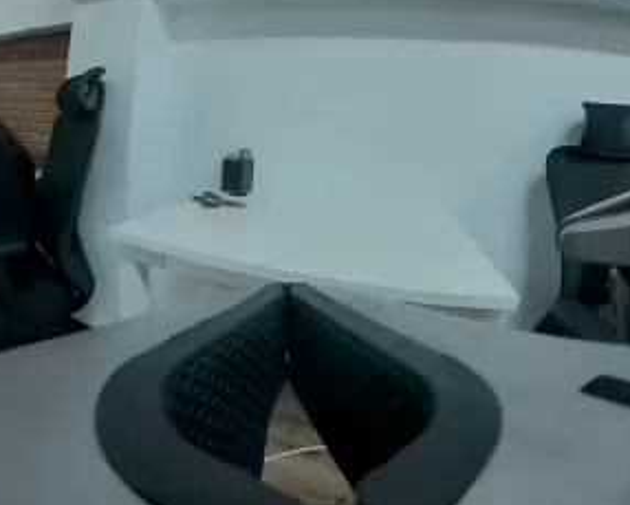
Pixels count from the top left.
**What's the distance from my viewpoint to point (102, 3)? Roughly is fine.**
approx. 91 cm

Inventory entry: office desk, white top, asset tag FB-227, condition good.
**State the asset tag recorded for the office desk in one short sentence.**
The office desk's asset tag is FB-227.

**Between point (225, 197) and point (386, 283), which is at greater depth?**
point (225, 197)

**What's farther from the viewpoint: point (31, 36) or point (170, 228)?**
point (31, 36)

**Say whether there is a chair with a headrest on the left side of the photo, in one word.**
Yes

**distance from camera to the table near (338, 245)? Roughly is fine.**
approx. 77 cm

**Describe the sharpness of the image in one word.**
Blurry

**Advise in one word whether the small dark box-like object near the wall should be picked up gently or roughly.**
Gently

